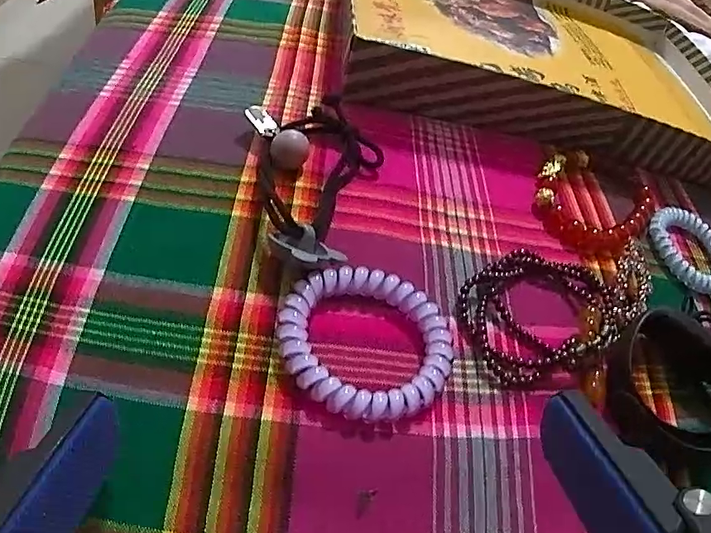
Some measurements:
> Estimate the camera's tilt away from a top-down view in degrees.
roughly 39 degrees
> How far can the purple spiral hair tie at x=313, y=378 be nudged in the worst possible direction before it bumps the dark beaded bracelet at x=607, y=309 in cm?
roughly 1.1 cm
